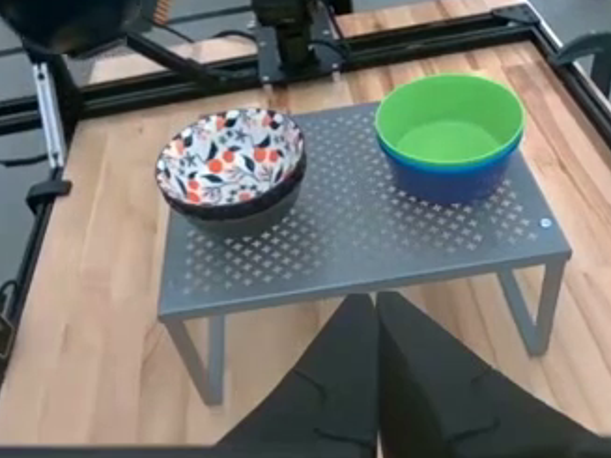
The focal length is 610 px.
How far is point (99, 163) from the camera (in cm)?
85.7
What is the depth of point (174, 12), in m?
2.94
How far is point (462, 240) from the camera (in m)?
0.48
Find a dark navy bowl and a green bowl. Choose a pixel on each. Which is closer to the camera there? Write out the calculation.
Dark navy bowl: at (456, 184), depth ≈ 47.0 cm
Green bowl: at (447, 116), depth ≈ 52.7 cm
Depths: 47.0 < 52.7
Closer to the camera: dark navy bowl
